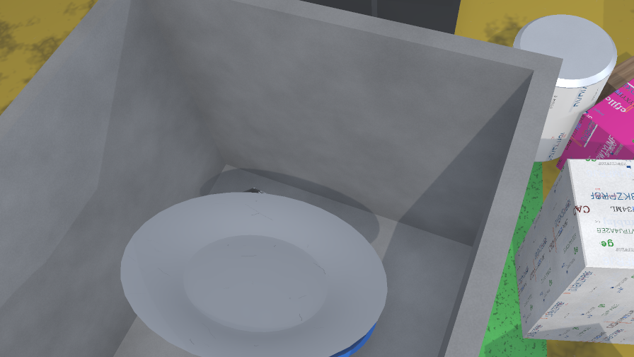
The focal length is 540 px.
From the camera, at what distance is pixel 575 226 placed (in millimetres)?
295

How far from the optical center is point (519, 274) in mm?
423

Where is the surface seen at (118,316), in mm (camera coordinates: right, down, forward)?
(-156, 109, 423)

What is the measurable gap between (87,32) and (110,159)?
0.087m

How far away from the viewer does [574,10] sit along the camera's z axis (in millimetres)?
567

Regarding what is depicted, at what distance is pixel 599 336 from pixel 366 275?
0.633 feet

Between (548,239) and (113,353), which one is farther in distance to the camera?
(113,353)

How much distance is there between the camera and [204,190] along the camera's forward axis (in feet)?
1.607

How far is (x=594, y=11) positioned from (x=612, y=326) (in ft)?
1.155

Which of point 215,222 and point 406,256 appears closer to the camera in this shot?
point 215,222

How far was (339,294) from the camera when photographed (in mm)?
309

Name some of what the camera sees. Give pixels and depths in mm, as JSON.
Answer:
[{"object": "plate", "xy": [253, 278], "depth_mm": 316}]

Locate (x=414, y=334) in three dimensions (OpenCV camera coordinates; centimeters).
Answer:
(7.5, 12.1, 41.5)

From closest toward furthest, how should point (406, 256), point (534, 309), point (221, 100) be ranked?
point (534, 309)
point (221, 100)
point (406, 256)

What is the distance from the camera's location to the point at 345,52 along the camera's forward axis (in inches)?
12.03

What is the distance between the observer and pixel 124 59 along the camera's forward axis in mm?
341

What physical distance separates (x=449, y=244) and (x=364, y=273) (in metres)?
0.152

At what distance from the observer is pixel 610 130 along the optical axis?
1.309 ft
